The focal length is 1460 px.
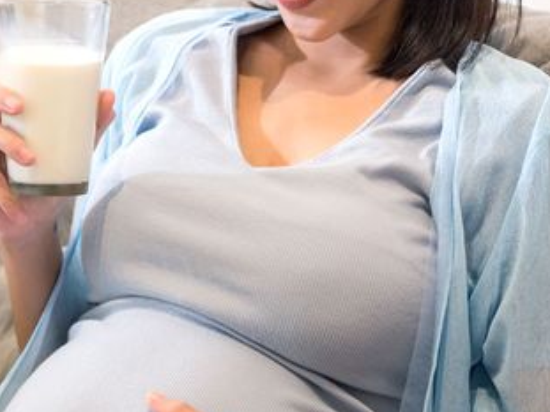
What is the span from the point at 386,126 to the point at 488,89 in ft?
0.33

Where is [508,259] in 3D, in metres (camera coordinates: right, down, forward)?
(0.20, 0.05, 1.28)

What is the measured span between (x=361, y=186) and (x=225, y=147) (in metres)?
0.15

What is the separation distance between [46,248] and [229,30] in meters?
0.30

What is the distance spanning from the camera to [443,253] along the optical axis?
130cm

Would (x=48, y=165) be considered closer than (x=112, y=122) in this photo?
Yes

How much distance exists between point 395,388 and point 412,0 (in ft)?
1.30

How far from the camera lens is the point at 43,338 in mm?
1453

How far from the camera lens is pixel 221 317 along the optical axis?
1.32 m

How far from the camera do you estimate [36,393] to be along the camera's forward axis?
1.32 metres

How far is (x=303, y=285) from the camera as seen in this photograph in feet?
4.24

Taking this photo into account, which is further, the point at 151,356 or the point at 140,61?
the point at 140,61

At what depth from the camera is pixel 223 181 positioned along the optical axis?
1361 mm

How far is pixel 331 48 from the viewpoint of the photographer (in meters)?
1.50

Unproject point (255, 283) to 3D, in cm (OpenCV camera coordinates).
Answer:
(-2, 7, 130)

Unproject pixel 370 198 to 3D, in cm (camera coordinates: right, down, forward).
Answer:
(8, -1, 133)

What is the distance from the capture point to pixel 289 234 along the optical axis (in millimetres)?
1312

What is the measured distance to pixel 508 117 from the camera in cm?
131

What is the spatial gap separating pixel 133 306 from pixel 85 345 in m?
0.06

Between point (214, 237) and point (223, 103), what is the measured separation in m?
0.19
